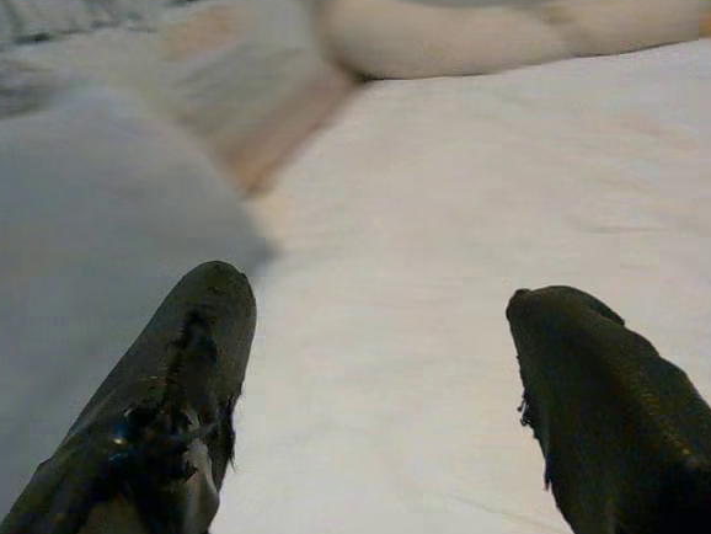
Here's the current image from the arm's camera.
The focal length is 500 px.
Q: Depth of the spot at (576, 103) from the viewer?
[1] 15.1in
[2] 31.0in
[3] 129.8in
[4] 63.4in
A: [2]
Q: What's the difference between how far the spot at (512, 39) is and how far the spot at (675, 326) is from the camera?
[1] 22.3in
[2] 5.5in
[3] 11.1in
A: [1]
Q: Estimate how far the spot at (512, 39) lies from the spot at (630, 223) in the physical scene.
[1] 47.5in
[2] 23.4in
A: [2]
